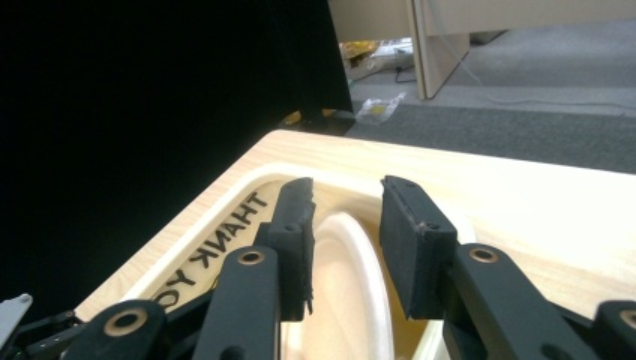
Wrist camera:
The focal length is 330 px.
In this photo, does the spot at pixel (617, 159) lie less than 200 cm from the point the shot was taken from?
yes
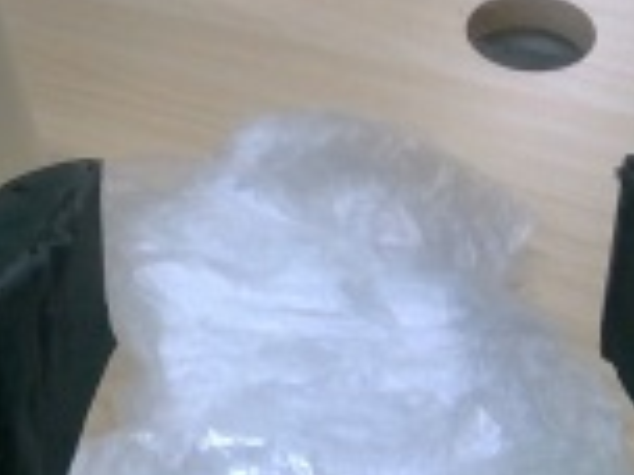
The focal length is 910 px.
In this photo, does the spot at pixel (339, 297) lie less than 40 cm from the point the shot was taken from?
yes
